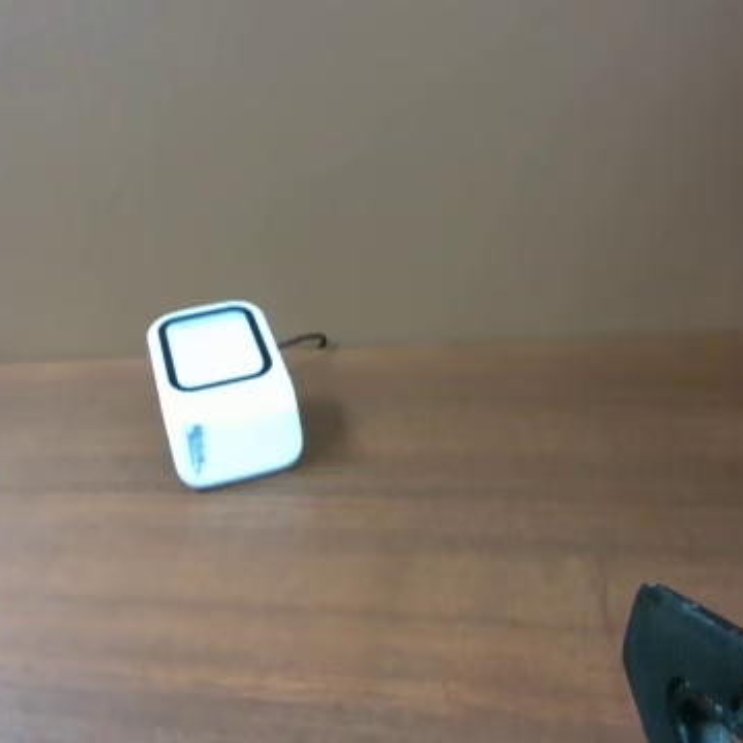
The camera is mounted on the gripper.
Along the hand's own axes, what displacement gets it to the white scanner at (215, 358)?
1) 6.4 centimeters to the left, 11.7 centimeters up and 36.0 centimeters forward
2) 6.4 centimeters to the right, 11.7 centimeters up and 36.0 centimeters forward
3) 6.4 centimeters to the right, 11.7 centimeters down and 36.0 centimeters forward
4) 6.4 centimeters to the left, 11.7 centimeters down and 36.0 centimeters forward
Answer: 4) 6.4 centimeters to the left, 11.7 centimeters down and 36.0 centimeters forward
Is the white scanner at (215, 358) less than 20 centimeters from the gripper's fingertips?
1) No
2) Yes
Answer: 1) No
